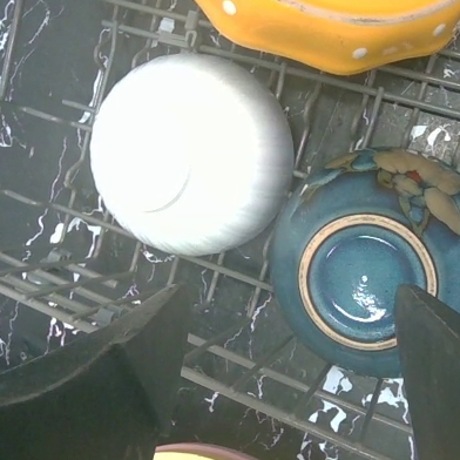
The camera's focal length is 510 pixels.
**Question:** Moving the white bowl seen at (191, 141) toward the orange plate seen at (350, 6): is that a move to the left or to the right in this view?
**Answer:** right

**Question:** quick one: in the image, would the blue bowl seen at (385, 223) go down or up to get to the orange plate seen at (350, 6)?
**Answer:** up

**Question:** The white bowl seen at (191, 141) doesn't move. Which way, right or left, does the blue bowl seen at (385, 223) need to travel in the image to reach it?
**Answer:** left

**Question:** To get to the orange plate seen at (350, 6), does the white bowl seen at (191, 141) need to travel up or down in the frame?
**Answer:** up

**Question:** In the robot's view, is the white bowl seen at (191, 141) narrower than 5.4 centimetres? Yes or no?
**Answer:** no

